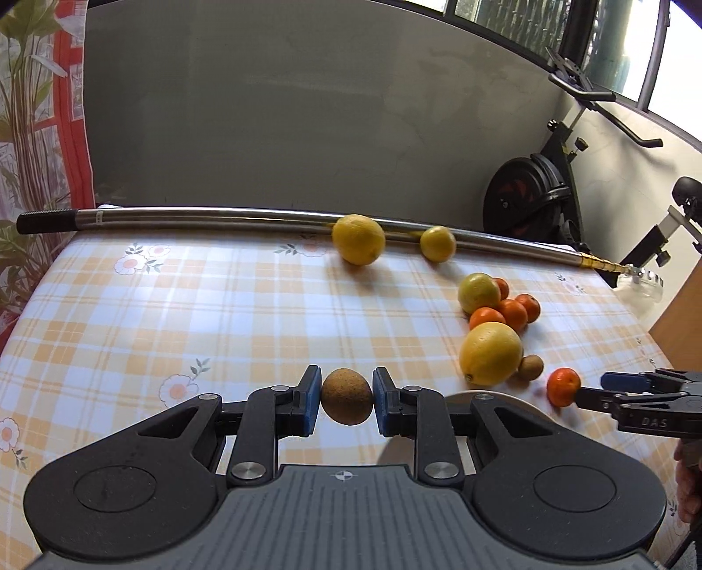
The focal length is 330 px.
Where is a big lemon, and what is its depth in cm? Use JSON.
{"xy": [478, 290], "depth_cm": 32.5}
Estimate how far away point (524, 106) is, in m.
1.20
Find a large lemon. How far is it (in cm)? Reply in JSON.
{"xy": [356, 236], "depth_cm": 35.0}
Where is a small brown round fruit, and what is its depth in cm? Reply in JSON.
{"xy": [530, 368], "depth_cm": 28.1}
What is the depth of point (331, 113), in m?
1.18
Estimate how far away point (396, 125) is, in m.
1.24
